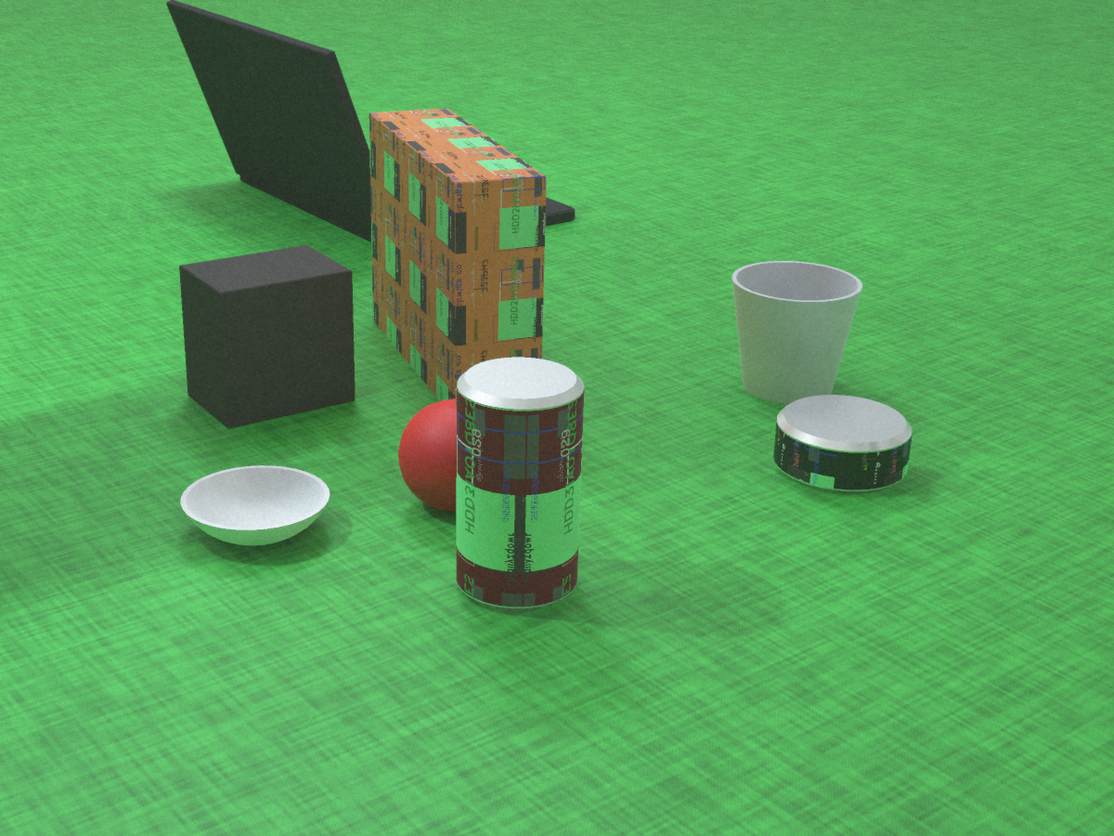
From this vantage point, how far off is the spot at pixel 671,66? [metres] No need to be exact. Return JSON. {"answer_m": 2.26}
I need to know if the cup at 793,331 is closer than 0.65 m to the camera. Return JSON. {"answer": false}
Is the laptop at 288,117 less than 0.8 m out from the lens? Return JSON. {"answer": false}
